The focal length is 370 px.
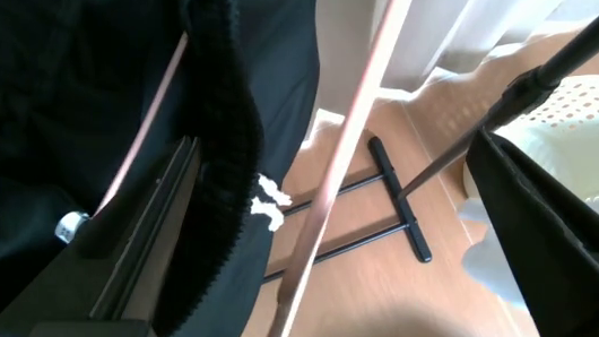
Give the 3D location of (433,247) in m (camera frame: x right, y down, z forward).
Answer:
(0.400, 0.233, 1.110)

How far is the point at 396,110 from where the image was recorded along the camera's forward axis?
1224 millimetres

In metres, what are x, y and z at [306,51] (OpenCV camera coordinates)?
(0.006, -0.096, 0.302)

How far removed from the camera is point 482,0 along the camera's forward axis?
0.779m

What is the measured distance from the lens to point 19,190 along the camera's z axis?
15.4 centimetres

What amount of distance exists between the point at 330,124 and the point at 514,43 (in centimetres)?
67.9

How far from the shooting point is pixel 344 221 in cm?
114.9

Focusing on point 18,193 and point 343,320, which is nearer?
point 18,193

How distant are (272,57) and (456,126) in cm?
107.0

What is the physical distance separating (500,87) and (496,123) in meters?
0.924

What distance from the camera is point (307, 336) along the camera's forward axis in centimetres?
108.4

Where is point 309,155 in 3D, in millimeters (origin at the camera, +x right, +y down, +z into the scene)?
(30, -45, 1209)

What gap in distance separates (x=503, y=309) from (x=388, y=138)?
1.961 feet

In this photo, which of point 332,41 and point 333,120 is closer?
point 332,41

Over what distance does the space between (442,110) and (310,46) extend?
1.020 meters

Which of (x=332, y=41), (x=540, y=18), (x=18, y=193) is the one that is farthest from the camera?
(x=540, y=18)

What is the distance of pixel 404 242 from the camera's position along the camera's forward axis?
3.675 ft

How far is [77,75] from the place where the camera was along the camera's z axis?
16.8 centimetres

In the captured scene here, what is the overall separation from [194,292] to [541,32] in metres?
1.449

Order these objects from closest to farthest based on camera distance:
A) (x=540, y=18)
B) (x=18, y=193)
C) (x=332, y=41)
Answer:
(x=18, y=193) → (x=332, y=41) → (x=540, y=18)

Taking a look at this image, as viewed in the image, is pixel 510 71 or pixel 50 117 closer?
pixel 50 117

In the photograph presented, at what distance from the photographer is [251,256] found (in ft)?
1.146

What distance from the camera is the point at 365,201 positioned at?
1156 mm
